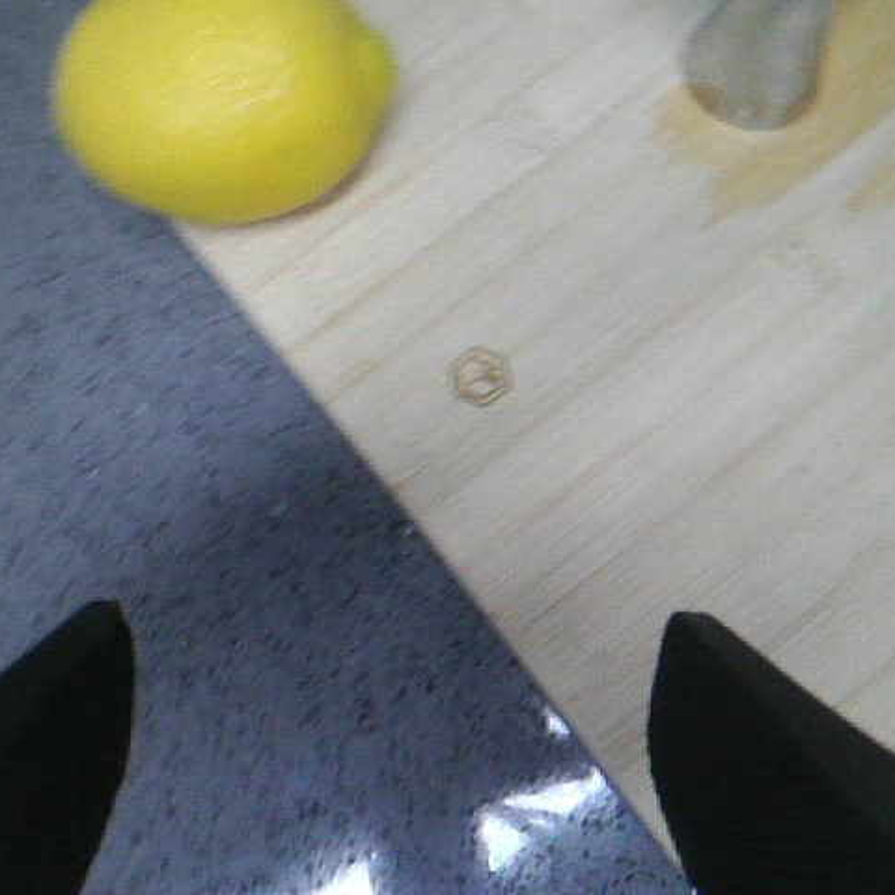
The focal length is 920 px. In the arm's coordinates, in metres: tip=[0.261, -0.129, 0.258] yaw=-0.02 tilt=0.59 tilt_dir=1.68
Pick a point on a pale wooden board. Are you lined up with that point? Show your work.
Pale wooden board: at (741, 429)
Spot straight below the gripper: (422, 646)
Offset right in the image ≈ 0.085 m
Offset up in the image ≈ 0.060 m
Image right, in the arm's axes = (cos(yaw), sin(yaw)) = (cos(-0.02), sin(-0.02)) = (1.000, -0.020)
Image up, in the arm's axes = (-sin(yaw), cos(yaw)) = (0.020, 1.000)
Move = offset right × image right + offset up × image up = 0.085 × (1.000, -0.020) + 0.060 × (0.020, 1.000) = (0.086, 0.058) m
Goal = tip + move = (0.261, -0.129) + (0.086, 0.058) = (0.347, -0.071) m
Length of the move = √(0.086² + 0.058²) = 0.104 m
Lined up (within 0.02 m)? 0.104 ≥ 0.02, so no
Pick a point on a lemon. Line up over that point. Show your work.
Lemon: at (215, 110)
Spot straight below the gripper: (422, 646)
Offset right in the image ≈ -0.049 m
Offset up in the image ≈ 0.120 m
Image right, in the arm's axes = (cos(yaw), sin(yaw)) = (cos(-0.02), sin(-0.02)) = (1.000, -0.020)
Image up, in the arm's axes = (-sin(yaw), cos(yaw)) = (0.020, 1.000)
Move = offset right × image right + offset up × image up = -0.049 × (1.000, -0.020) + 0.120 × (0.020, 1.000) = (-0.047, 0.121) m
Goal = tip + move = (0.261, -0.129) + (-0.047, 0.121) = (0.214, -0.008) m
Length of the move = √((-0.047)² + 0.121²) = 0.130 m
Already lined up (within 0.02 m)? 0.130 ≥ 0.02, so no
